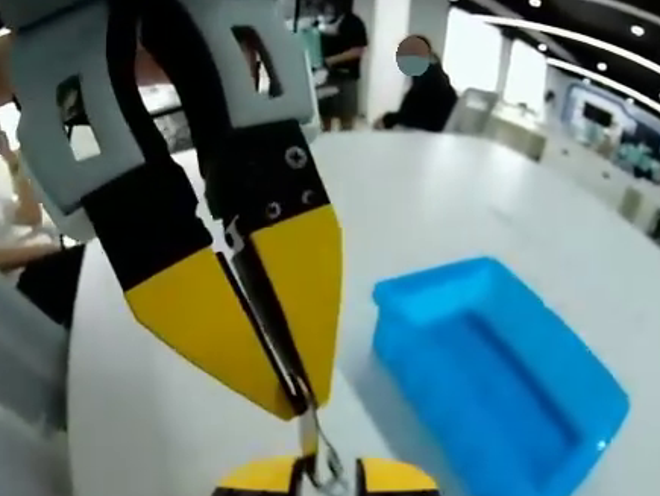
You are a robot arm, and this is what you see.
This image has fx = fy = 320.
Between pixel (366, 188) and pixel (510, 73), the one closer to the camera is pixel (366, 188).
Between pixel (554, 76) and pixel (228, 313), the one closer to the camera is pixel (228, 313).
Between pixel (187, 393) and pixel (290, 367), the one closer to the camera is pixel (290, 367).
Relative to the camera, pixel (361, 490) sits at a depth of 7 centimetres.
